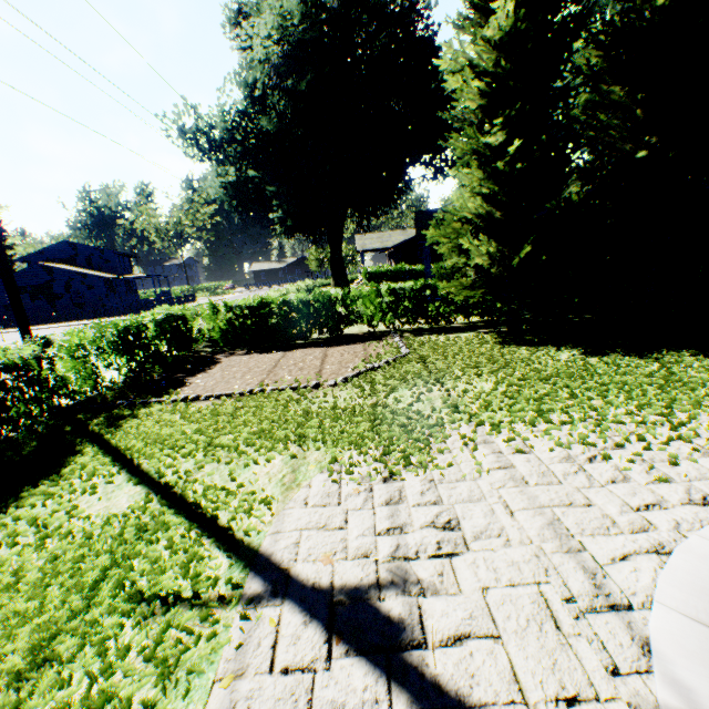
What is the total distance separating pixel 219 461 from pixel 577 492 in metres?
4.59

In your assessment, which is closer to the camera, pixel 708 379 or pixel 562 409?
pixel 562 409

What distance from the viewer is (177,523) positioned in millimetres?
3938

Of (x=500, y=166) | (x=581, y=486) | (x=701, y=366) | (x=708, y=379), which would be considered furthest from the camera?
(x=500, y=166)

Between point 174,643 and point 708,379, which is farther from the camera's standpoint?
point 708,379

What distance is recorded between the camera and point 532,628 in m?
2.47

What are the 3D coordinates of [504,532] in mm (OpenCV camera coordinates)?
(1417, 1678, 3346)

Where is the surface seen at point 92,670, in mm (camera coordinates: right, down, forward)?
(-1803, 2176, 2439)

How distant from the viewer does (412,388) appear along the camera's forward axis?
7391 millimetres

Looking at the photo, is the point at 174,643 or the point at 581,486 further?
the point at 581,486

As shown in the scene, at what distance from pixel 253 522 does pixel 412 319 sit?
10255mm

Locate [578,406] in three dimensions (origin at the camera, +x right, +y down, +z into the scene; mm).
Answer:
(3592, 825, 5676)

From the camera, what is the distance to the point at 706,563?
2.77 meters

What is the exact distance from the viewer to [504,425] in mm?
5277

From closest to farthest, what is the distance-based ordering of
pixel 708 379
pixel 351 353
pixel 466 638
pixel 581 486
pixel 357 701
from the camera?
pixel 357 701 < pixel 466 638 < pixel 581 486 < pixel 708 379 < pixel 351 353

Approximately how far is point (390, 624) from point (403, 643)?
0.16 m

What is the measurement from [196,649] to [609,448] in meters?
4.90

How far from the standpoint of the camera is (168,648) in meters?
2.53

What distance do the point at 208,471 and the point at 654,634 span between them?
4.84 meters

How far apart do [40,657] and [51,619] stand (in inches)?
15.6

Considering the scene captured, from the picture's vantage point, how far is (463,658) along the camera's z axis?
2336 mm

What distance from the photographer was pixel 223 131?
75.2 ft

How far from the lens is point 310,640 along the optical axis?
255 centimetres
